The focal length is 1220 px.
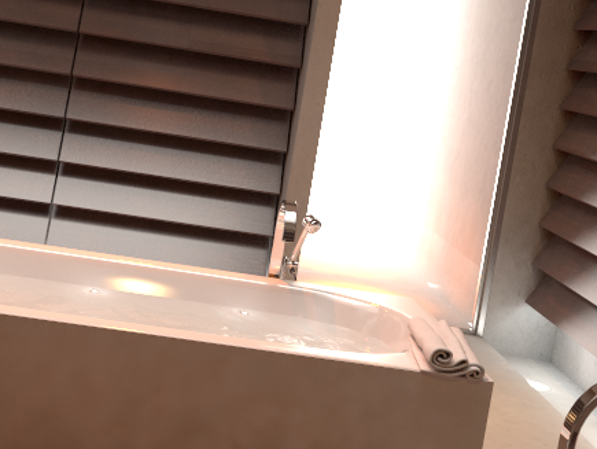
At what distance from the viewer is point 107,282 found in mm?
3724

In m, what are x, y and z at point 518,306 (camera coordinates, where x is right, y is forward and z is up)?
(1.05, 5.94, -0.39)

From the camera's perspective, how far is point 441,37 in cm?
571

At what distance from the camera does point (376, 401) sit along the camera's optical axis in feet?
10.00

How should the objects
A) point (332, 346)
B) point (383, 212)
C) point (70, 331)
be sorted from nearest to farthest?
point (70, 331) < point (332, 346) < point (383, 212)

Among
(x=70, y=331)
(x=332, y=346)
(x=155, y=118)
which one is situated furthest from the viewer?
(x=155, y=118)

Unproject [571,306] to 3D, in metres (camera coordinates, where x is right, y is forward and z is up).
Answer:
(1.20, 5.46, -0.36)

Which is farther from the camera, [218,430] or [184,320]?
[184,320]

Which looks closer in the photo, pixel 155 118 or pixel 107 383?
pixel 107 383

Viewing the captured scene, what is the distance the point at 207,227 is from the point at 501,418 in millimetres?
1540

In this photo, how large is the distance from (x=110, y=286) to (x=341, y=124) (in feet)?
7.36

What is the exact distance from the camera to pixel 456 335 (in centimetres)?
331

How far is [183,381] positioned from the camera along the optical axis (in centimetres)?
298

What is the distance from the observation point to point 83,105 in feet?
17.2

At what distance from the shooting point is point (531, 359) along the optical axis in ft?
19.6

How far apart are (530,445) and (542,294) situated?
1.56m

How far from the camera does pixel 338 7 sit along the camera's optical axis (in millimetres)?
5100

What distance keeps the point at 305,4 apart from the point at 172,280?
1.95m

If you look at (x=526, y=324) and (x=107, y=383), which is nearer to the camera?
(x=107, y=383)

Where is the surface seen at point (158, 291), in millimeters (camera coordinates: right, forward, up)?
(-428, 3743, -204)

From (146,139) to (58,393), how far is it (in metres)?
2.52

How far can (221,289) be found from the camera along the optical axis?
3.77 meters

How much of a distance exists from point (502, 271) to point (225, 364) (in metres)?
3.13
